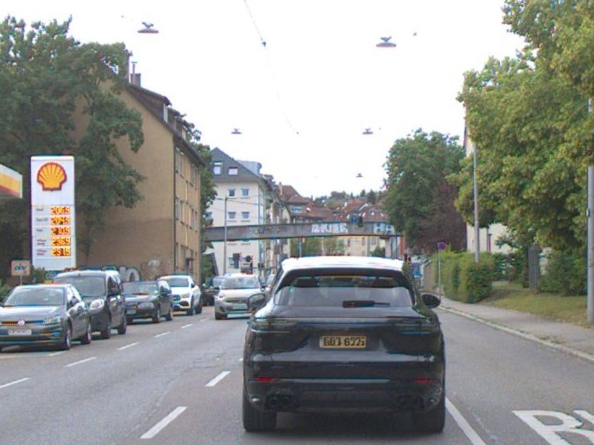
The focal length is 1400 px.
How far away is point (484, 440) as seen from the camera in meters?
12.9

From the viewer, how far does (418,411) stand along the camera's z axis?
13021 millimetres

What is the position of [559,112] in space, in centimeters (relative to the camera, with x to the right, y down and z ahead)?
(804, -320, 4243)

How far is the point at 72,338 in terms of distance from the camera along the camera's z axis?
31983 millimetres

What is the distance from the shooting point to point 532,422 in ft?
47.6

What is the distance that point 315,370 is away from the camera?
1249cm

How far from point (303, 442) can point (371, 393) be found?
2.67 feet

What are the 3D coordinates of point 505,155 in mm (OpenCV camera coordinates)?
(6606, -2014, 43928)

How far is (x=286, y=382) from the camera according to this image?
12580 millimetres

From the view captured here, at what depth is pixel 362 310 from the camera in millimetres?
12555

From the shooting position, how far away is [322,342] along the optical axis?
1243 centimetres

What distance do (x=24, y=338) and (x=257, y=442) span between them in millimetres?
19450

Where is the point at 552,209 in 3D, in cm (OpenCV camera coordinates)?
(767, -36, 4155)

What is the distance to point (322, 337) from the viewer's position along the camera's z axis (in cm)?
1227
